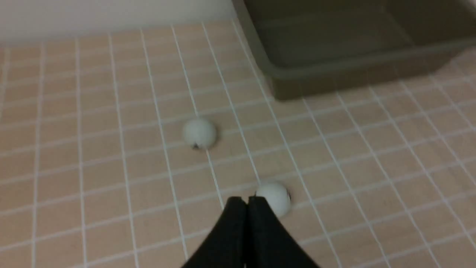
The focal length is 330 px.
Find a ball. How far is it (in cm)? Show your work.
Location: (272, 191)
Edges: (263, 184), (289, 210)
Apparent size = √((289 - 263)² + (210 - 184)²) = 37 px
Real size ≈ 3.7 cm
Distance = focal length × real size / apparent size = 330 × 3.7 / 37 = 33.0 cm
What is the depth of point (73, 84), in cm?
45.0
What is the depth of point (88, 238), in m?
0.341
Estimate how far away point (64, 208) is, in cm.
35.6
